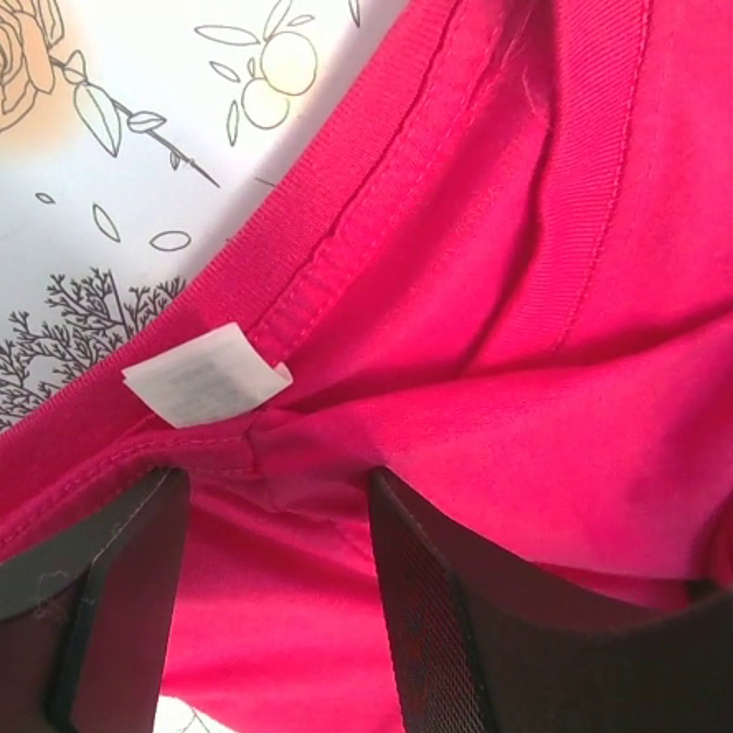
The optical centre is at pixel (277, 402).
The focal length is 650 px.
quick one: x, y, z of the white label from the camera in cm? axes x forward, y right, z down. (13.1, -1.3, -0.5)
